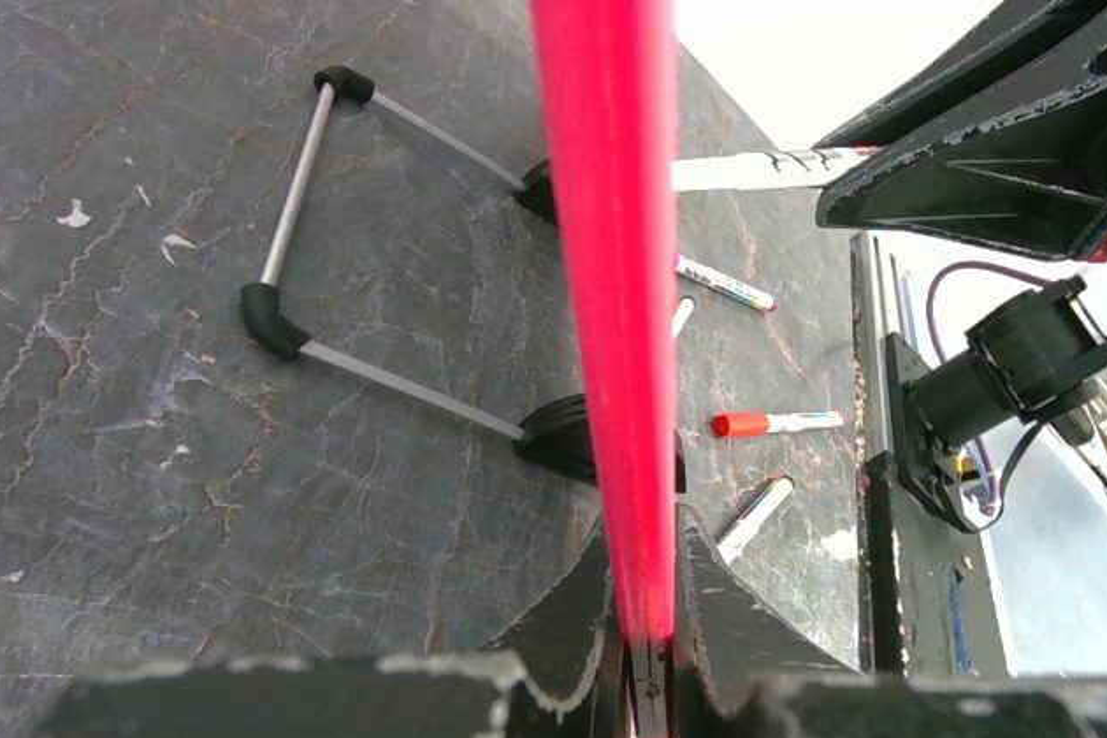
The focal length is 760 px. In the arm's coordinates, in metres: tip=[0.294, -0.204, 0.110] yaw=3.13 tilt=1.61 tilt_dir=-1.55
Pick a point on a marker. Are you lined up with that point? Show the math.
Marker: pixel (742, 531)
Going straight down, the gripper lands at: (413, 692)
Error right in the picture ≈ 0.139 m
Error up in the picture ≈ 0.114 m
Picture right, in the arm's axes = (cos(yaw), sin(yaw)) = (cos(3.13), sin(3.13)) = (-1.000, 0.012)
Picture up, in the arm's axes = (-sin(yaw), cos(yaw)) = (-0.012, -1.000)
Move = error right * picture right + error up * picture up = 0.139 * (-1.000, 0.012) + 0.114 * (-0.012, -1.000) = (-0.140, -0.112) m
New position = tip + move = (0.294, -0.204) + (-0.140, -0.112) = (0.154, -0.316) m
Distance to move = sqrt((-0.140)^2 + (-0.112)^2) = 0.179 m
Lined up (within 0.02 m)? 0.179 >= 0.02, so no
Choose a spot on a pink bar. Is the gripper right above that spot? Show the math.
Pink bar: pixel (607, 48)
Going straight down, the gripper lands at: (413, 692)
Error right in the picture ≈ -0.068 m (as if seen from straight overhead; perspective puts the point's pixel right of the landing spot)
Error up in the picture ≈ -0.044 m (as if seen from straight overhead; perspective puts the point's pixel above the landing spot)
Picture right, in the arm's axes = (cos(yaw), sin(yaw)) = (cos(3.13), sin(3.13)) = (-1.000, 0.012)
Picture up, in the arm's axes = (-sin(yaw), cos(yaw)) = (-0.012, -1.000)
Move = error right * picture right + error up * picture up = -0.068 * (-1.000, 0.012) + (-0.044) * (-0.012, -1.000) = (0.069, 0.043) m
New position = tip + move = (0.294, -0.204) + (0.069, 0.043) = (0.363, -0.161) m
Distance to move = sqrt(0.069^2 + 0.043^2) = 0.081 m
Lined up (within 0.02 m)? 0.081 >= 0.02, so no
